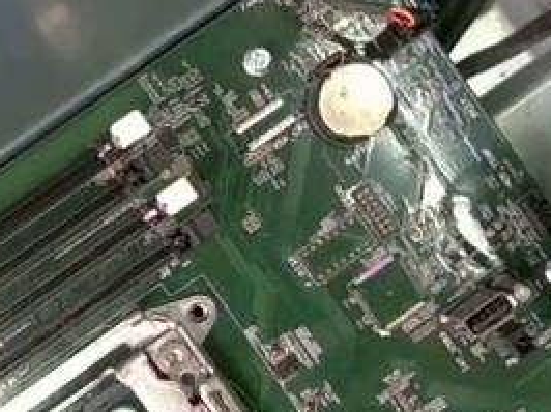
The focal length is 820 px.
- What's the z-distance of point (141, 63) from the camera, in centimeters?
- Around 21.9 centimeters
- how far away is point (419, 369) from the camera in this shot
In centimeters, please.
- Around 23.1 centimeters
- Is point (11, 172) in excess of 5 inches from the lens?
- Yes
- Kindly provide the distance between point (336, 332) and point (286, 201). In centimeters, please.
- Around 3.8 centimeters
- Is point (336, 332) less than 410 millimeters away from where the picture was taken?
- Yes
